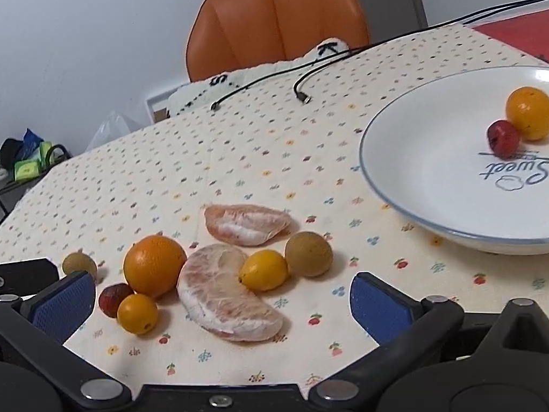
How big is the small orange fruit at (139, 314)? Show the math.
Real span: about 2.5 cm
Edges: (119, 304), (156, 323)
Span in the image = sqrt((156 - 119)^2 + (323 - 304)^2) = 42 px
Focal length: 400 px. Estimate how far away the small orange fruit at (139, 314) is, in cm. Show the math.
Depth = focal length * real span / span in the image = 400 * 2.5 / 42 = 23.8 cm
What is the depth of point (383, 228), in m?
0.233
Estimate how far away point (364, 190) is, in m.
0.274
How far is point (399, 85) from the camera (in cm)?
40.0
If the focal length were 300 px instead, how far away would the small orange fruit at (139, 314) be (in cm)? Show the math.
Depth = focal length * real span / span in the image = 300 * 2.5 / 42 = 17.9 cm
